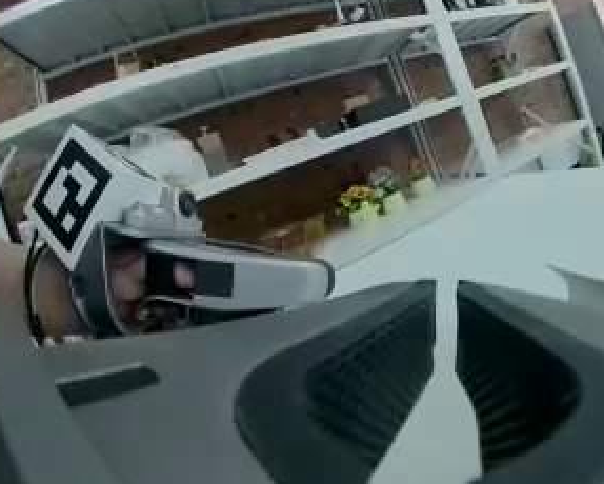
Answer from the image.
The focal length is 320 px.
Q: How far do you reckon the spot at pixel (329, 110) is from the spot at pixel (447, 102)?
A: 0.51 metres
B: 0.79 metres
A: B
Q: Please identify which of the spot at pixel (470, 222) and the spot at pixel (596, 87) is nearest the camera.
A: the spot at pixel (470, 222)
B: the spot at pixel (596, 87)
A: A
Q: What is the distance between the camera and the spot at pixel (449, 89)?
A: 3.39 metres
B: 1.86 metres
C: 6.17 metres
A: B
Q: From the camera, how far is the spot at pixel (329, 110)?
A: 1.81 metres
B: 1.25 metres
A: A
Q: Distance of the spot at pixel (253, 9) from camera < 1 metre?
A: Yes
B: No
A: B
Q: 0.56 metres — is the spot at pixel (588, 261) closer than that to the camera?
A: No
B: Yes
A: B
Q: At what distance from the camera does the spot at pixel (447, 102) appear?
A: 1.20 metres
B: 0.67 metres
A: A
